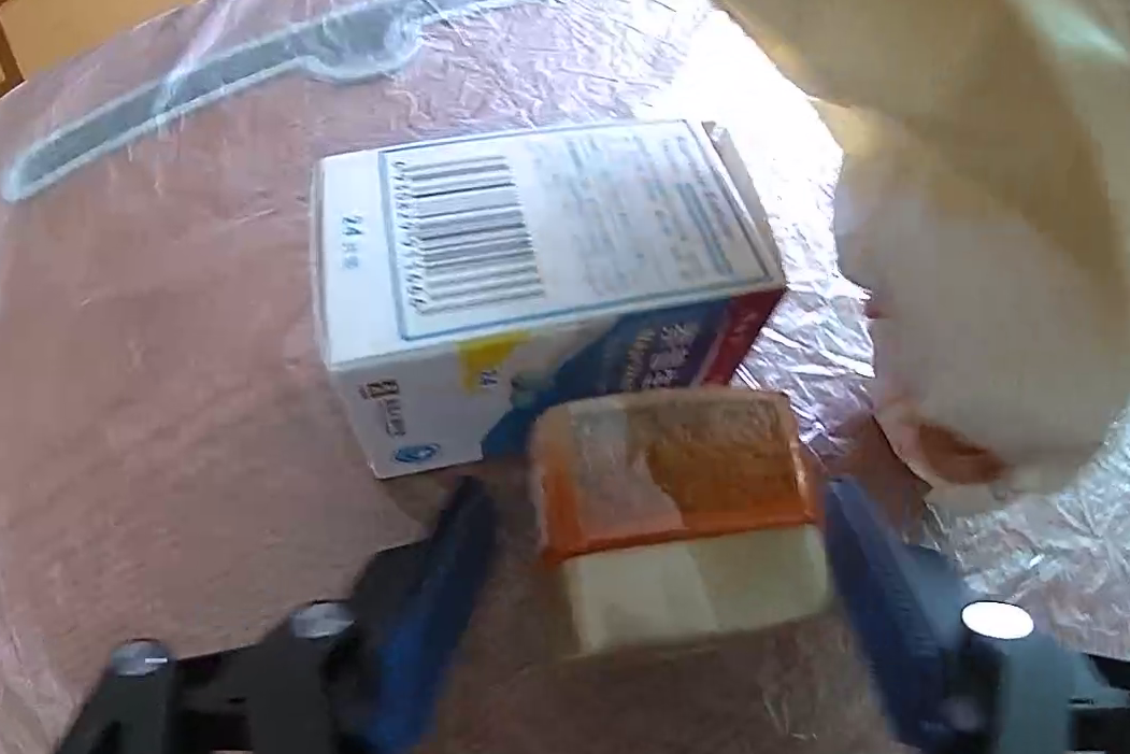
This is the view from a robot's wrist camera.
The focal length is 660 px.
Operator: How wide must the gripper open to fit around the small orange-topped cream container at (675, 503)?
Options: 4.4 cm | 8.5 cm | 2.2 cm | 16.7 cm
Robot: 4.4 cm
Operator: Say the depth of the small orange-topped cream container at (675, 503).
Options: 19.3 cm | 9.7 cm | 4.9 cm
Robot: 9.7 cm
